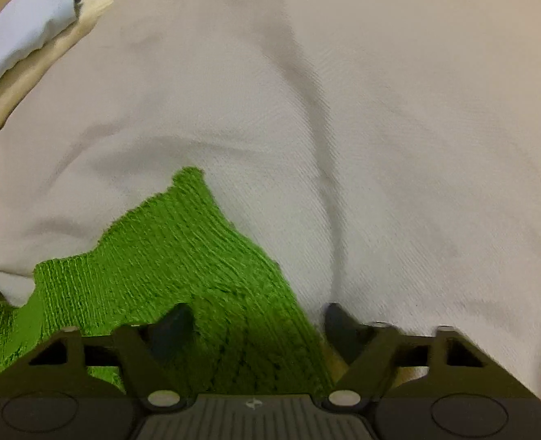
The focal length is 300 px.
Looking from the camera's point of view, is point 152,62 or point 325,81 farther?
point 152,62

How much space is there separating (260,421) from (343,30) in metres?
0.200

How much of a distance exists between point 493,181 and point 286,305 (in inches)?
4.69

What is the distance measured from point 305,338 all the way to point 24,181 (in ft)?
0.818

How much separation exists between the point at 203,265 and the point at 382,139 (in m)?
0.104

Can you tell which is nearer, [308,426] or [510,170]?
[308,426]

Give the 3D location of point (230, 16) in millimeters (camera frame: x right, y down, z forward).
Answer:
(-27, -148, 182)

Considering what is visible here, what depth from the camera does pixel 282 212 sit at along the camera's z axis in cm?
13.9

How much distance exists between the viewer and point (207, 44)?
0.180m

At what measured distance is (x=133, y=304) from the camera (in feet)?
0.408

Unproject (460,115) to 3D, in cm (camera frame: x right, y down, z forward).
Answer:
(10.2, -5.8, 13.2)

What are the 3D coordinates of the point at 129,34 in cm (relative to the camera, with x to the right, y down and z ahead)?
(-12.2, -16.7, 21.0)

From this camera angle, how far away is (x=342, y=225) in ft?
0.430

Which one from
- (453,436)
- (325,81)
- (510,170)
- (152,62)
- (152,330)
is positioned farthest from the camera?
(152,62)

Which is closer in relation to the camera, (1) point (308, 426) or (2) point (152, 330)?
(1) point (308, 426)

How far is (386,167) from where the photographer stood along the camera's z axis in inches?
5.28

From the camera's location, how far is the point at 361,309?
0.118m

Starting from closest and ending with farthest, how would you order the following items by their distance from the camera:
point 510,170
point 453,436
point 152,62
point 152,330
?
point 453,436, point 152,330, point 510,170, point 152,62

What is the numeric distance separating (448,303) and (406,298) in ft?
0.065

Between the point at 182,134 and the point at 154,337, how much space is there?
11.7 cm

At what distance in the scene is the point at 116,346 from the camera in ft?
0.238

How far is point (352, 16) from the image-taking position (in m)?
0.163

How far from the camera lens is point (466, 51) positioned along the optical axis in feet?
0.463
